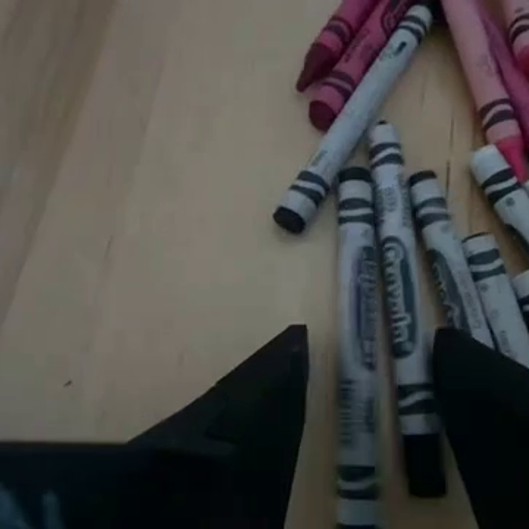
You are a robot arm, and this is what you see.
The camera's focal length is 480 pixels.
Which direction, right or left from the camera's perspective, does the grey-white crayon at <479, 244> travel if someone pushes it directly toward the pink-maroon crayon at <346, 22>?

left

Taking x to grow rightward, would the offset dx = x_centre - x_object for the pink-maroon crayon at <346, 22> be positive or negative?

negative

